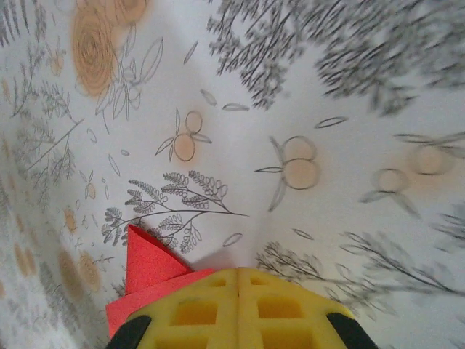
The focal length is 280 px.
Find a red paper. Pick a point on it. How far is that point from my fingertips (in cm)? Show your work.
Where the fingertips would meet: pixel (238, 282), depth ≈ 9.3 cm
Red paper: pixel (152, 265), depth ≈ 12.8 cm
Forward = object depth - fingertip depth = 12.8 - 9.3 = 3.5 cm
Right of the fingertips ≈ -3.8 cm
Down from the fingertips ≈ 0.5 cm
Total distance = √(forward² + right² + down²) = √(3.5² + (-3.8)² + 0.5²) = 5.2 cm
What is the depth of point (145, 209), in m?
0.133
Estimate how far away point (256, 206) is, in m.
0.091
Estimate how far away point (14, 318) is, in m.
0.401
